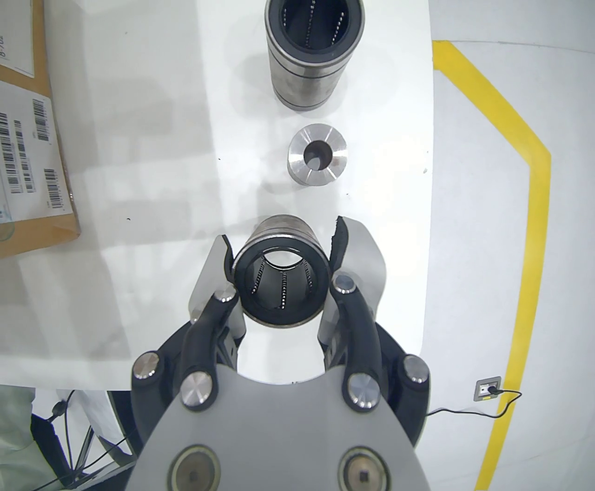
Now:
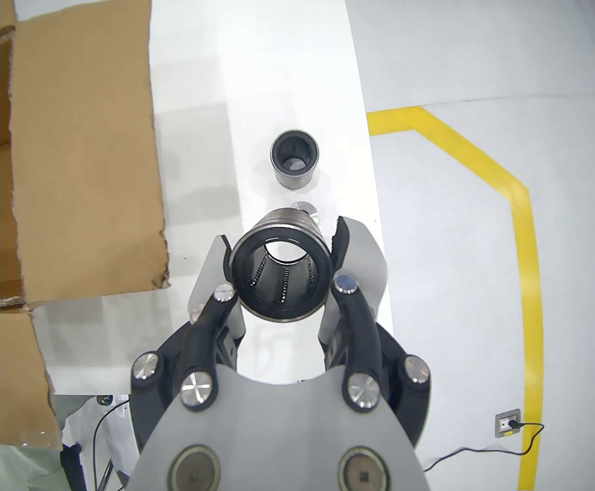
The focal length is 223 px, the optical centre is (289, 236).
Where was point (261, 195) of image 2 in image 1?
[249, 119]
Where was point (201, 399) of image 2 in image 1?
on the gripper
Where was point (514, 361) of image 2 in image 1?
[503, 331]
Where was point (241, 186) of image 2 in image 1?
[215, 101]
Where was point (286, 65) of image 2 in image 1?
out of view
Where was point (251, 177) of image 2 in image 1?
[231, 85]
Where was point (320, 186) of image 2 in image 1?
[344, 106]
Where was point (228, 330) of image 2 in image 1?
on the gripper
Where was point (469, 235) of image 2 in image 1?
[482, 202]
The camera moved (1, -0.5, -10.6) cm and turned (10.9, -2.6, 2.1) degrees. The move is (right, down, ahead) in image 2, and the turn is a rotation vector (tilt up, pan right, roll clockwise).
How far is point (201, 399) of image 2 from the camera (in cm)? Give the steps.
In image 1: it moves with the camera, so can't triangulate
Depth: about 5.4 cm
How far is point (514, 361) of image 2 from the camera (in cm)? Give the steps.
In image 1: (503, 331)
Lens distortion: too large to triangulate
Depth: about 83.9 cm
